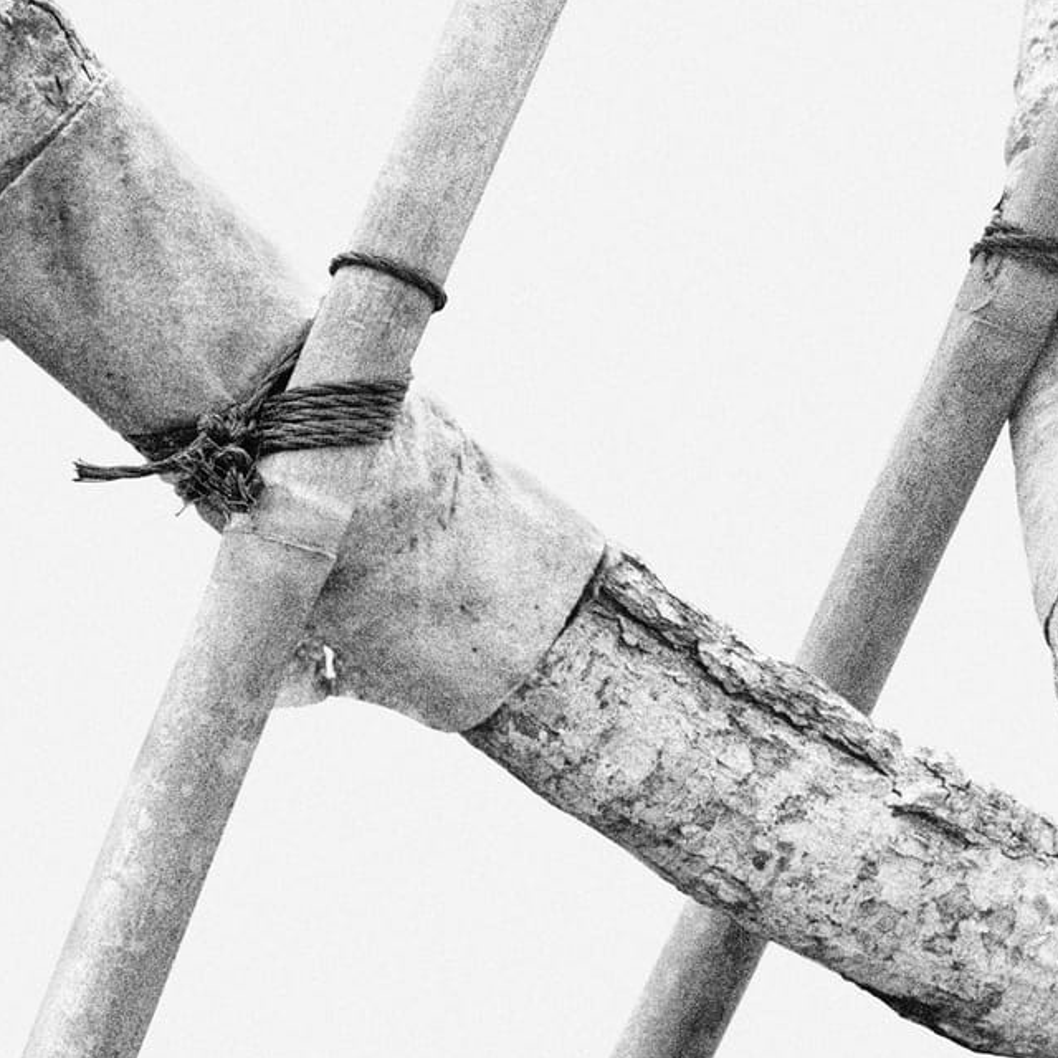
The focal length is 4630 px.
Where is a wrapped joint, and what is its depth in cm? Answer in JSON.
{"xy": [253, 435], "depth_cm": 130.1}
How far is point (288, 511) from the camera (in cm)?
129.8
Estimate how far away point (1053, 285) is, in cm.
156.4
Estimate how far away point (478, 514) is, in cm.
134.3
